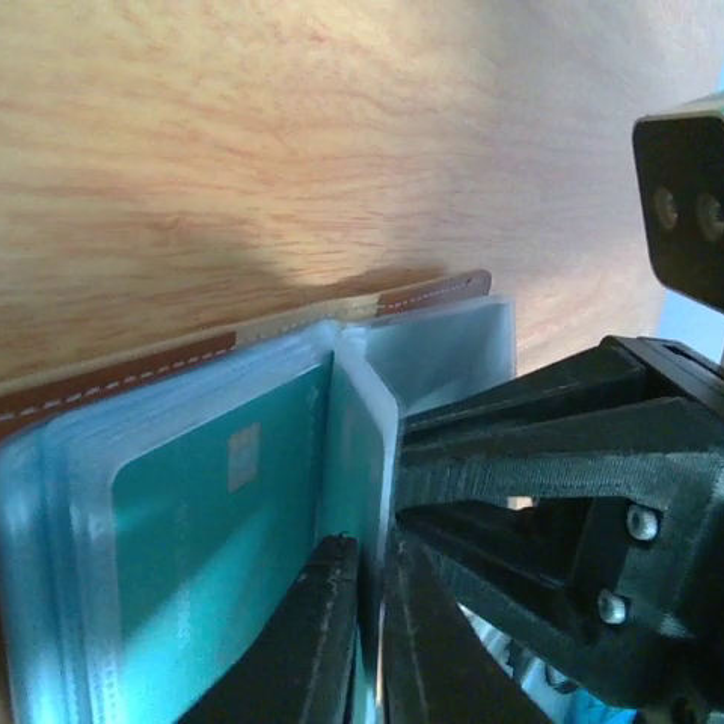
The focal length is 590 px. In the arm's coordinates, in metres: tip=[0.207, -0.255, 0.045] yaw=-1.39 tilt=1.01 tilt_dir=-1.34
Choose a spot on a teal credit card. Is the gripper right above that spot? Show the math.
Teal credit card: pixel (214, 512)
Spot straight below the gripper: (359, 561)
Gap right in the picture ≈ -0.008 m
Gap up in the picture ≈ 0.005 m
Picture right, in the arm's axes = (cos(yaw), sin(yaw)) = (cos(-1.39), sin(-1.39)) = (0.180, -0.984)
Picture up, in the arm's axes = (-sin(yaw), cos(yaw)) = (0.984, 0.180)
Move = gap right × picture right + gap up × picture up = -0.008 × (0.180, -0.984) + 0.005 × (0.984, 0.180) = (0.003, 0.009) m
Target = tip + move = (0.207, -0.255) + (0.003, 0.009) = (0.210, -0.246) m
Length of the move = √(0.003² + 0.009²) = 0.009 m
Lined up (within 0.02 m)? 0.009 < 0.02, so yes
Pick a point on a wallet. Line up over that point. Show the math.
Wallet: pixel (104, 521)
Spot straight below the gripper: (359, 561)
Gap right in the picture ≈ -0.028 m
Gap up in the picture ≈ 0.016 m
Picture right, in the arm's axes = (cos(yaw), sin(yaw)) = (cos(-1.39), sin(-1.39)) = (0.180, -0.984)
Picture up, in the arm's axes = (-sin(yaw), cos(yaw)) = (0.984, 0.180)
Move = gap right × picture right + gap up × picture up = -0.028 × (0.180, -0.984) + 0.016 × (0.984, 0.180) = (0.011, 0.030) m
Target = tip + move = (0.207, -0.255) + (0.011, 0.030) = (0.218, -0.225) m
Length of the move = √(0.011² + 0.030²) = 0.032 m
Lined up before moving (within 0.02 m)? 0.032 ≥ 0.02, so no
